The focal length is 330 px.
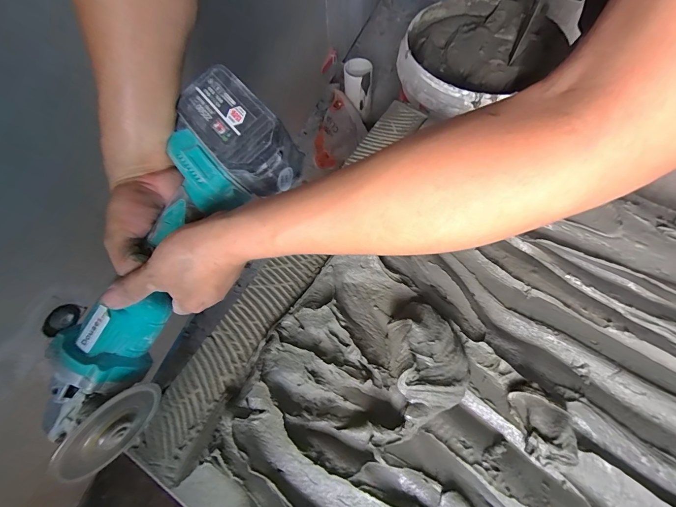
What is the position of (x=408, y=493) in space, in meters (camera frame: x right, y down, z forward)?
(0.067, 0.225, 0.306)

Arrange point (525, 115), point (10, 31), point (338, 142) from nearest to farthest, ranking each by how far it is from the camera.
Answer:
1. point (525, 115)
2. point (10, 31)
3. point (338, 142)

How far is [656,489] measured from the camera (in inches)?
11.86

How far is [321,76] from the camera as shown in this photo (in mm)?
962

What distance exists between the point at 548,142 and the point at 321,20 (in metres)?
0.902

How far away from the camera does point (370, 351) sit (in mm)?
366

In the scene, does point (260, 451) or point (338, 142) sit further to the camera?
point (338, 142)

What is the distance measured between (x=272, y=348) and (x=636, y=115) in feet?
1.112

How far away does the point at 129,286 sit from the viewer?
270 mm

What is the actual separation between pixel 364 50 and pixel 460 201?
4.064 ft

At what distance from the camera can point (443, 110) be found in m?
0.614

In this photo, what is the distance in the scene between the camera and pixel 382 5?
1.238 meters

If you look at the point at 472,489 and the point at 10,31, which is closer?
the point at 10,31

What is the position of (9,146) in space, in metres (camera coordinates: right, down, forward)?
(-0.305, -0.099, 0.302)

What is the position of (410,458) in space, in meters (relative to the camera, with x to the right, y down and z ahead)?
(0.071, 0.202, 0.321)

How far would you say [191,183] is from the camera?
30.2 centimetres

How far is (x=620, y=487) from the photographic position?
302 mm

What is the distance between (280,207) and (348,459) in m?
0.254

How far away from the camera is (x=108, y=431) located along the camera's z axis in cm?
28.5

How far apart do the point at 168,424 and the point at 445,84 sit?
65.7 cm

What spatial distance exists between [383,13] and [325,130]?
0.684m

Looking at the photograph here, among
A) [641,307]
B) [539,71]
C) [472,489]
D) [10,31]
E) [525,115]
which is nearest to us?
[525,115]

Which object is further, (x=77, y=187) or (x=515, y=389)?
(x=77, y=187)
